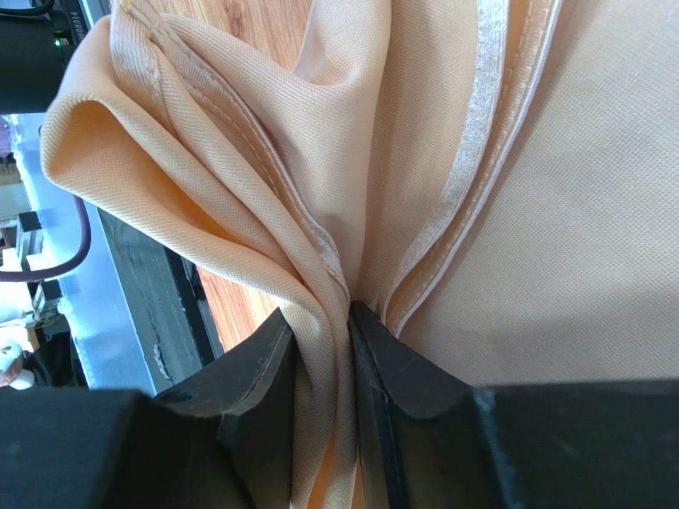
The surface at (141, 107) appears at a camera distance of 10 cm.
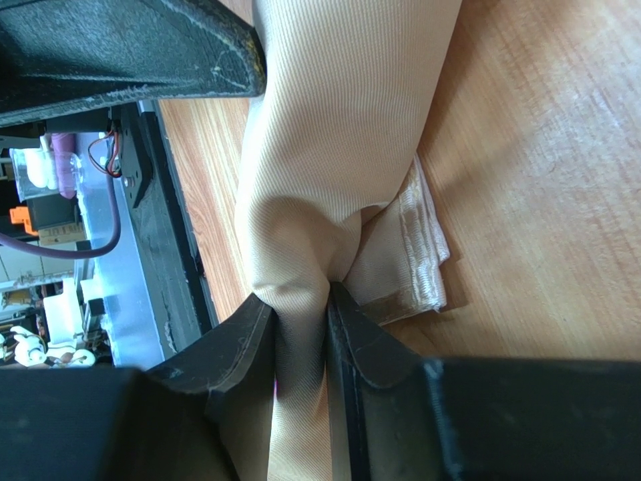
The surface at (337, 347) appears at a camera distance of 9 cm.
